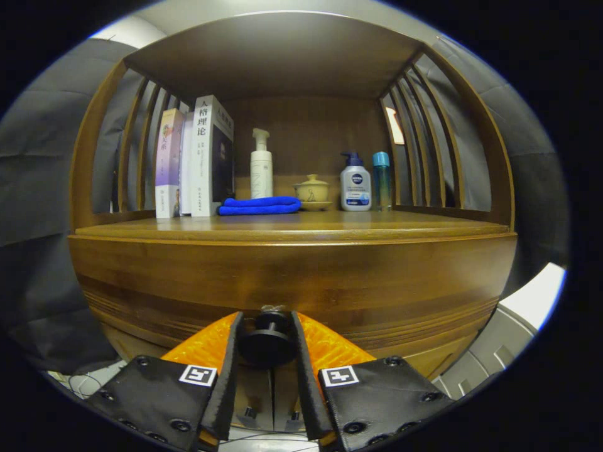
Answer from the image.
Of the small lidded cup at (311, 191) and the books at (195, 159), is the latter farther from the camera? Write 1 for yes and 0 for no.
Answer: 0
Based on this photo, what's the distance between the folded blue cloth at (259, 205) and the slim teal bottle at (381, 181), in centimetres?
Answer: approx. 25.6 centimetres
The blue pump at (352, 159) — depth, in centimetres?
Answer: approx. 39.8 centimetres
Determine whether the white pump bottle at (261, 167) or the drawer knob at (267, 341) is closer to the camera.
Answer: the drawer knob
How far into the scene is the folded blue cloth at (259, 205), counting from the camera, in centimetres?
Answer: approx. 33.1 centimetres
